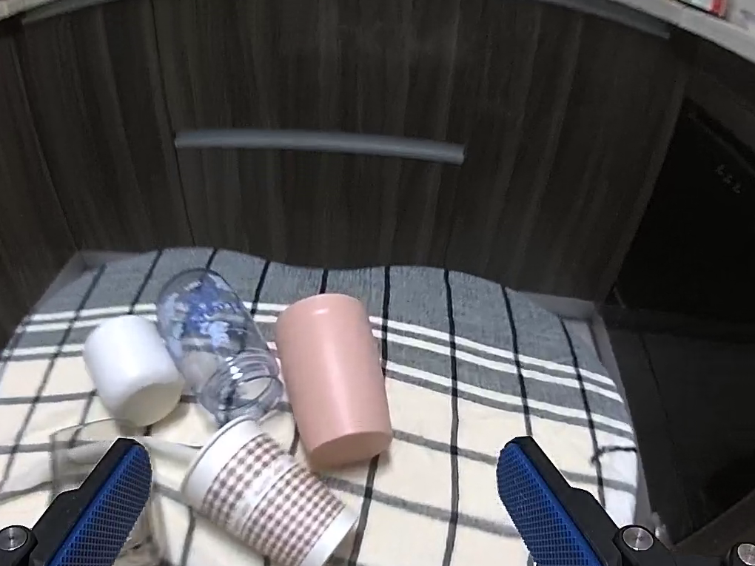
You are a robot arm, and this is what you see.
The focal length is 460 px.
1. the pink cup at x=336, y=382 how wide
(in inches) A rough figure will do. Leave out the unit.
3
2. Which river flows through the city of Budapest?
The Danube
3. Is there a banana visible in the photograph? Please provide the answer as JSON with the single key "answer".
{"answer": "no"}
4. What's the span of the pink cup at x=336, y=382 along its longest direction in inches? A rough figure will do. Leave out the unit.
5
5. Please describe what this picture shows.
The picture shows several cups and other containers lying on a striped and checked cloth in front of dark wood-grain cabinets, with two blue gripper fingers at the lower edges.
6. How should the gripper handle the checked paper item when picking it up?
Grip it lightly around its sides so that it is not crushed.
